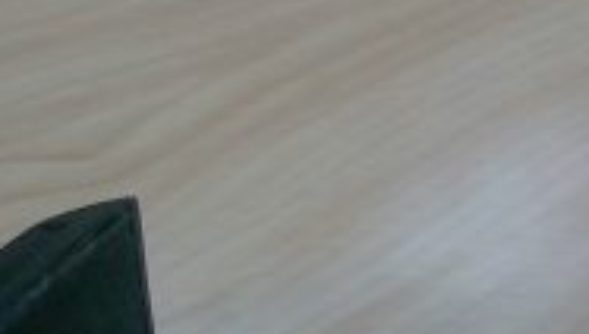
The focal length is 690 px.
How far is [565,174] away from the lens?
168mm

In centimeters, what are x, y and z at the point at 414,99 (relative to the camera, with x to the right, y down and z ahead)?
(3.4, -1.9, 19.0)

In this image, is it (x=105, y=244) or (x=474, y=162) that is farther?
(x=474, y=162)

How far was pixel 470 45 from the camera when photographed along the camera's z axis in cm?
20.5

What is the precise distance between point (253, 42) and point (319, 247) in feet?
0.256

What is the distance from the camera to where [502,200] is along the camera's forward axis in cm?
16.4

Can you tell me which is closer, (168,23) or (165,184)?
(165,184)

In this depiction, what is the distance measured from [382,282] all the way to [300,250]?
0.021 m

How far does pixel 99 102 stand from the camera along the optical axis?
19.7 cm

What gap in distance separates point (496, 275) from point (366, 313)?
0.101 feet

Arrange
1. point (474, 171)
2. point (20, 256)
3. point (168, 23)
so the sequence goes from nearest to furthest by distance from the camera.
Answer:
1. point (20, 256)
2. point (474, 171)
3. point (168, 23)

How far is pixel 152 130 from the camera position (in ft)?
0.617

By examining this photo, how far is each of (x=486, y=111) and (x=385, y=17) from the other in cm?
5.0

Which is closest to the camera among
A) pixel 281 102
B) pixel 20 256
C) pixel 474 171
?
pixel 20 256

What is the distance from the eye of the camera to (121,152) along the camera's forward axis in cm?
18.3

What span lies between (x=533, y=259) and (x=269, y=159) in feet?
0.232

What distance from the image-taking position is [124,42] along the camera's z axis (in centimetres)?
21.4

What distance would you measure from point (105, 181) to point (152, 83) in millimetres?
36

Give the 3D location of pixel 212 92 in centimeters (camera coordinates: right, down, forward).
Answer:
(-2.2, -2.0, 19.7)

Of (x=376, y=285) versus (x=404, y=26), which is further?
(x=404, y=26)

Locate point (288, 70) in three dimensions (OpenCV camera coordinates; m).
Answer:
(-0.001, -0.027, 0.201)

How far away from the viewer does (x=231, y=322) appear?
0.148 m

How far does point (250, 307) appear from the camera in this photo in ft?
0.492
